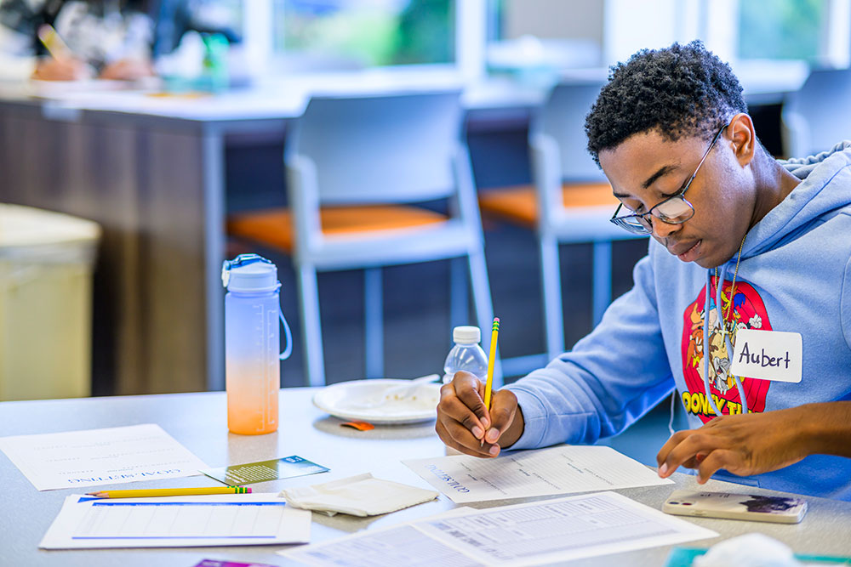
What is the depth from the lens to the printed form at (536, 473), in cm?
314.8
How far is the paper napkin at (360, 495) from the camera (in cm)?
303.1
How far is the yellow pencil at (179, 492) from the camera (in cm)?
305.0
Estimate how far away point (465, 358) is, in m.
3.459
